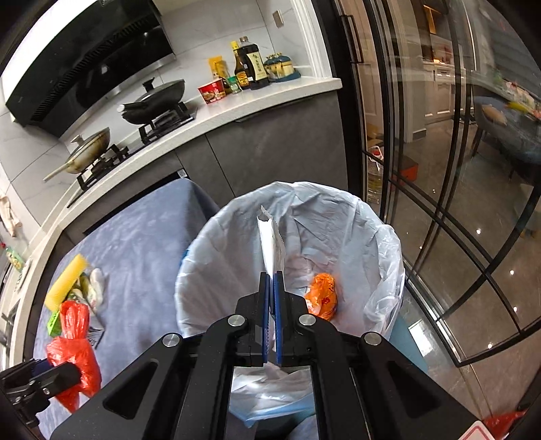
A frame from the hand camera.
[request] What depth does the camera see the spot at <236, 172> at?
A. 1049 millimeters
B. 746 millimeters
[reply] B
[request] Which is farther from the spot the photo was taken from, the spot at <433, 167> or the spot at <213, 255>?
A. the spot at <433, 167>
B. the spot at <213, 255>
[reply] A
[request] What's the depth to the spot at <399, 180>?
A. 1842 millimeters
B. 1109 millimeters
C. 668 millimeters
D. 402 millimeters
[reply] C
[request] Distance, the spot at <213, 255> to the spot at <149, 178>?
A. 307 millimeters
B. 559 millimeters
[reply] B
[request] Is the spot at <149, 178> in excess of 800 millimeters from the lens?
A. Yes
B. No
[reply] B
